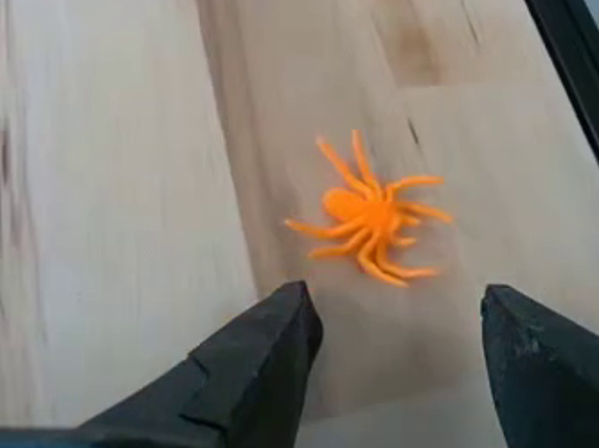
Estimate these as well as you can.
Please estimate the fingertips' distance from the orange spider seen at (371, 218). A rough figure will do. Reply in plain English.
The Euclidean distance from the gripper fingertips to the orange spider seen at (371, 218) is 2 cm.

